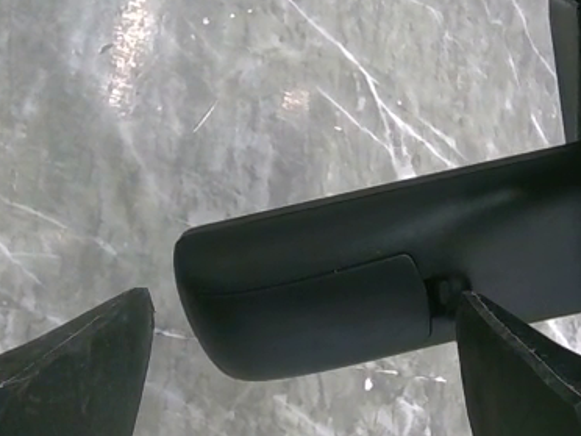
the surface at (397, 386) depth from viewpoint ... 35.0 cm.
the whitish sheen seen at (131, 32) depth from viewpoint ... 28.3 cm.
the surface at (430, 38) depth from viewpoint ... 38.4 cm.
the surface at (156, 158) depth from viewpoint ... 28.5 cm.
